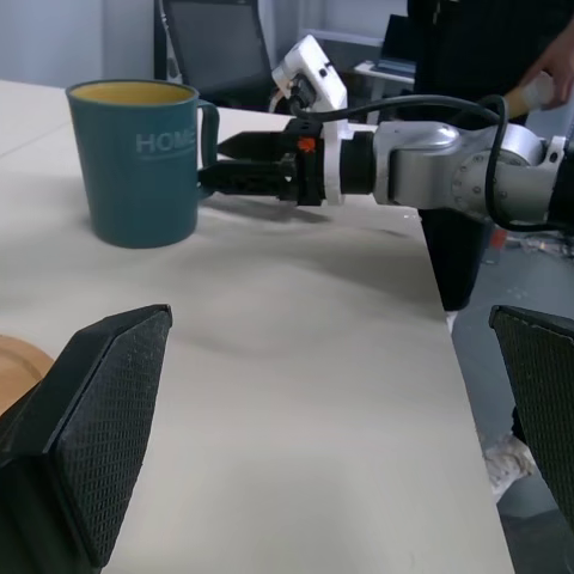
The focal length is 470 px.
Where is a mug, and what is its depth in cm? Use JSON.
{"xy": [134, 124], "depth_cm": 28.2}
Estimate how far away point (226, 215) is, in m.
0.389
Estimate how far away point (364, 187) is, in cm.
36.6
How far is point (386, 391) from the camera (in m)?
0.242
